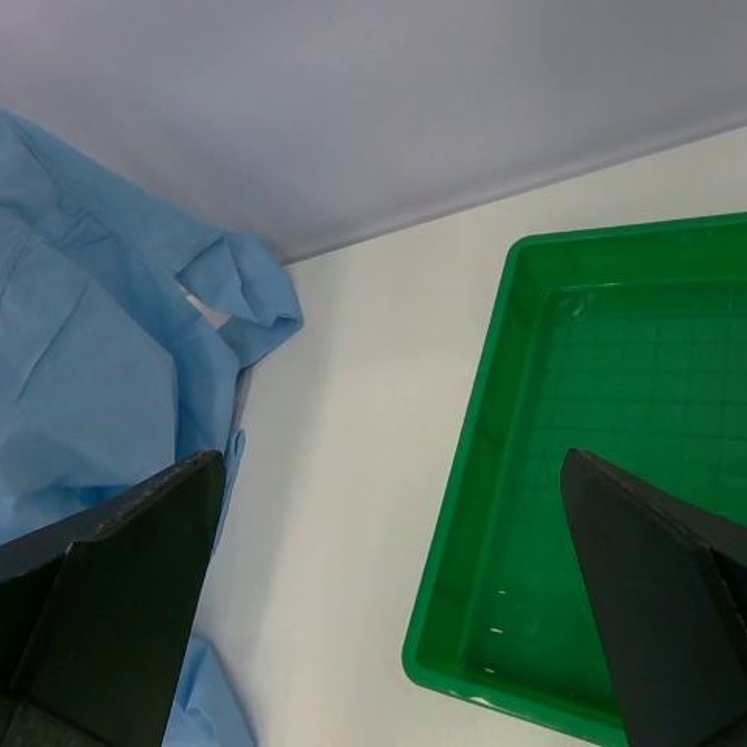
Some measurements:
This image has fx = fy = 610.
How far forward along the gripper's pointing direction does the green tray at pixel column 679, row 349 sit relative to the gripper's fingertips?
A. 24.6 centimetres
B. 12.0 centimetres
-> A
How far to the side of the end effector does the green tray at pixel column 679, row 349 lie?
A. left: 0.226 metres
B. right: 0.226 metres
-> B
